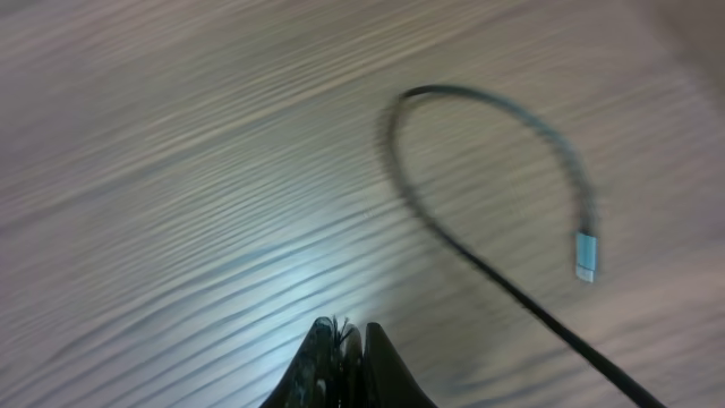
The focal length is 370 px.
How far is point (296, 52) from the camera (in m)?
0.274
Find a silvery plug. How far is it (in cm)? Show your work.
Pixel: (585, 255)
Endpoints: (586, 235), (586, 281)
Span in pixels = 281 - 235 = 46 px
Actual span ≈ 3.0 cm
Depth = focal length × actual span / span in pixels = 370 × 3.0 / 46 = 24.1 cm
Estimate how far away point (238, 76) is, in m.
0.269
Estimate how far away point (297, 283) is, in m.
0.231
